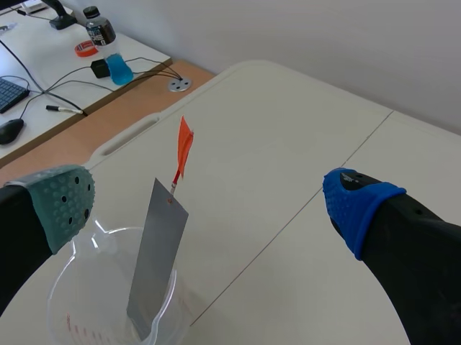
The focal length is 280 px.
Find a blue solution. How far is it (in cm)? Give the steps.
Location: (122, 75)
Edge pixels: (110, 73), (127, 65)
Span in the image = √((127 - 110)² + (73 - 65)²) = 19 px
Actual span ≈ 6.0 cm
Distance from the camera = focal length × actual span / span in the image = 280 × 6.0 / 19 = 88.4 cm
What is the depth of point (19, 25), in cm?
136.6
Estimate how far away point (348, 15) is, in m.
0.489
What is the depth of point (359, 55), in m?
0.522
